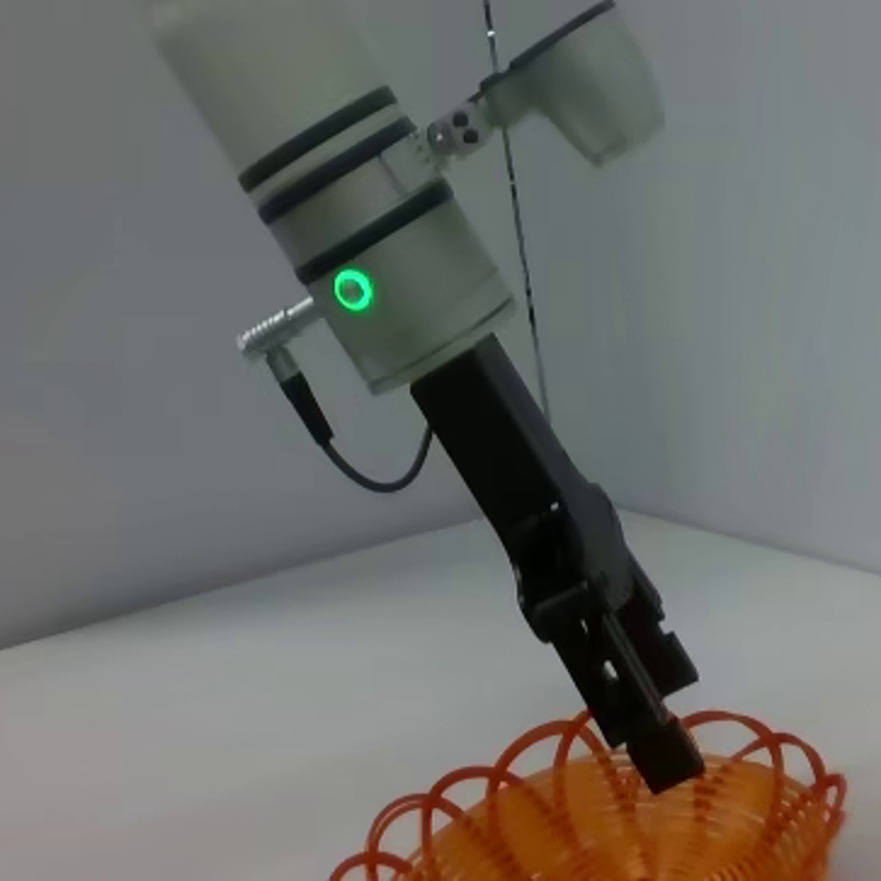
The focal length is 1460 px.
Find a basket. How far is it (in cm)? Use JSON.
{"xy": [581, 819], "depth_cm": 49.2}
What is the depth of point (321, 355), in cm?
96.6
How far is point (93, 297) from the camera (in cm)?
89.6
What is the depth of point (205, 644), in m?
0.812
